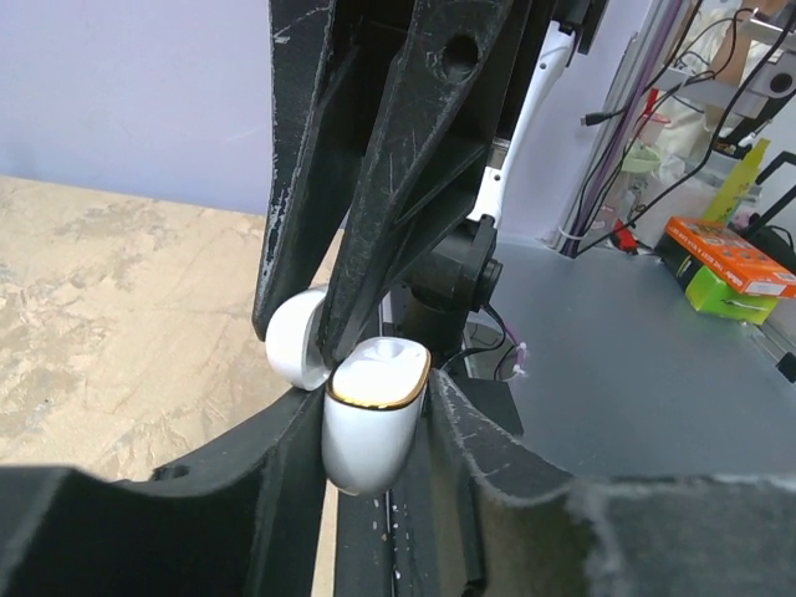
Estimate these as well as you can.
As far as I can tell, the case located at (371, 435) is 11.1 cm from the camera.
The span of the case located at (371, 435) along its longest direction is 4.2 cm.
A gripper closing on the case located at (371, 435) needs an opening of about 2.3 cm.
